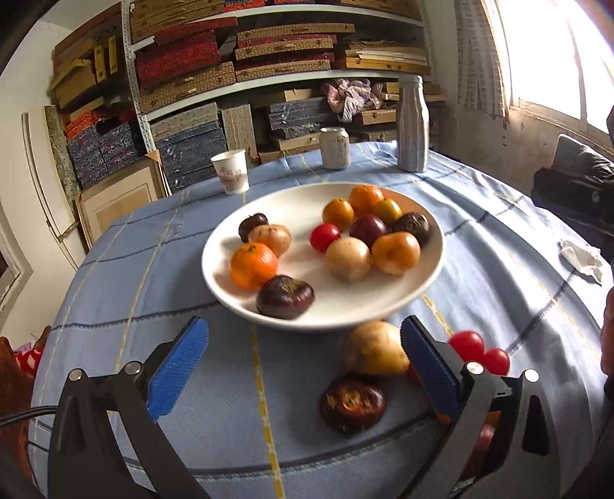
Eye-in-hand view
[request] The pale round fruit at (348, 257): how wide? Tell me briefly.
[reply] Close to 4.2 centimetres.
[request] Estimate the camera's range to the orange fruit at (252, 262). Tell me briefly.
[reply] About 20.3 centimetres from the camera.
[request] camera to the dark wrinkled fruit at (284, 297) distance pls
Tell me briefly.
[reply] Roughly 17.7 centimetres.
